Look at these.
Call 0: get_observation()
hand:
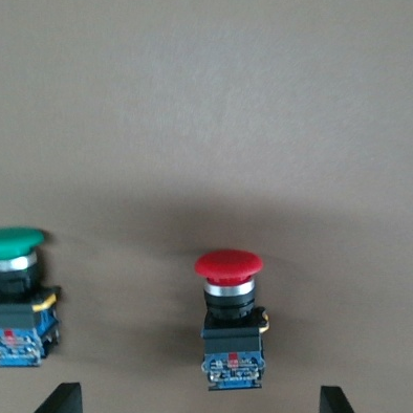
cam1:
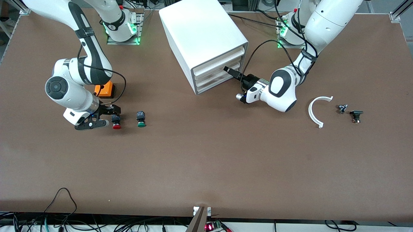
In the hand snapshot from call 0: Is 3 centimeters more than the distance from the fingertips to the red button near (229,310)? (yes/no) No
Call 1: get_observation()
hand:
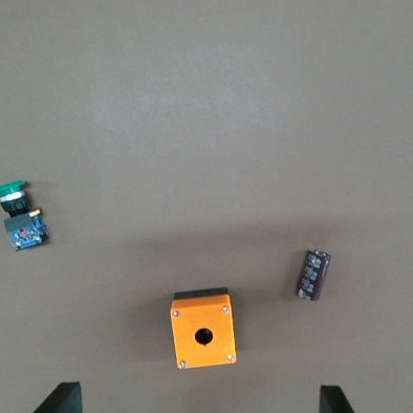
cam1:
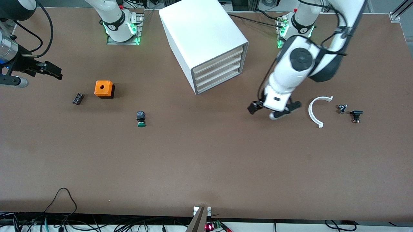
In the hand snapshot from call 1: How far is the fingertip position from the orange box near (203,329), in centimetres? Roughly 34.0 centimeters
